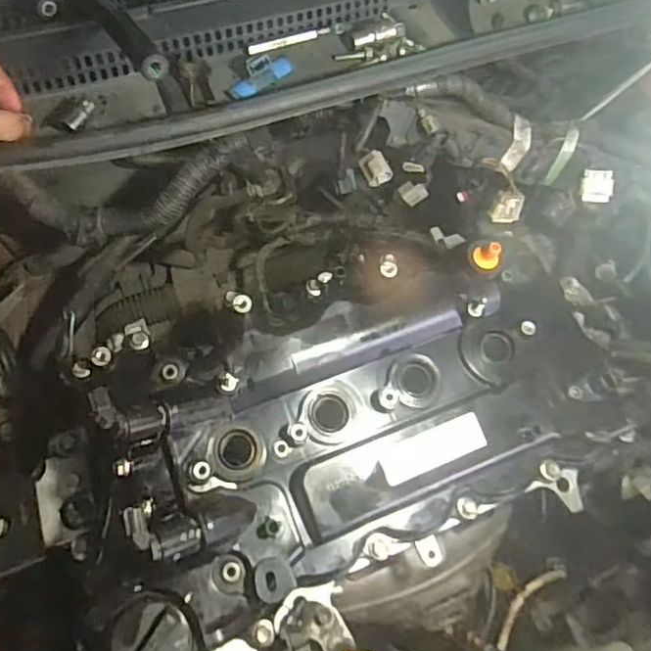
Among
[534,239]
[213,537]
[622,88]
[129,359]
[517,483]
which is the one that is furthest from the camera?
[534,239]

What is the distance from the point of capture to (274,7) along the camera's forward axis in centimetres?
47.0

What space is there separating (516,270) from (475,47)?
0.21 meters

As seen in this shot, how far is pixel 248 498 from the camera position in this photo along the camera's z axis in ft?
1.58

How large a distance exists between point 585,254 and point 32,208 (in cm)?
66.5

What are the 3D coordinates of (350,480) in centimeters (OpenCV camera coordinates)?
(1.7, 11.4, 49.8)

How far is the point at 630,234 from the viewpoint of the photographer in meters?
0.68

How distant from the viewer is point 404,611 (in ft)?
2.04

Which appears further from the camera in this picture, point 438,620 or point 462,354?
point 438,620

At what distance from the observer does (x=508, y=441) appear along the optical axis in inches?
21.12

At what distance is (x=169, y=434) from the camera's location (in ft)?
1.54

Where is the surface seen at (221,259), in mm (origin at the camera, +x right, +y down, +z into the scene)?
(-203, -130, 1176)

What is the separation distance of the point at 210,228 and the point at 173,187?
0.38 m

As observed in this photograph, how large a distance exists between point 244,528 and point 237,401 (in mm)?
94

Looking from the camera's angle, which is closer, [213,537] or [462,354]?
[213,537]

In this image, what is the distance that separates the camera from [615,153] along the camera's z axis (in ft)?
2.00

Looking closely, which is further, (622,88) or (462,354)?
(622,88)

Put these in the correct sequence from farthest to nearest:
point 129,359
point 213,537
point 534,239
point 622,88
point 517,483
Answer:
point 534,239
point 622,88
point 517,483
point 129,359
point 213,537

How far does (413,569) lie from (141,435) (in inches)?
11.35

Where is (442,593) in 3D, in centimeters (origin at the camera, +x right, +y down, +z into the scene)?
(10.4, 24.1, 63.2)

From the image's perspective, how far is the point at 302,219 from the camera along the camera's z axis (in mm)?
885

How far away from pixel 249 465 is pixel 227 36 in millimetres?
347

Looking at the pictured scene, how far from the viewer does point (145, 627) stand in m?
0.44
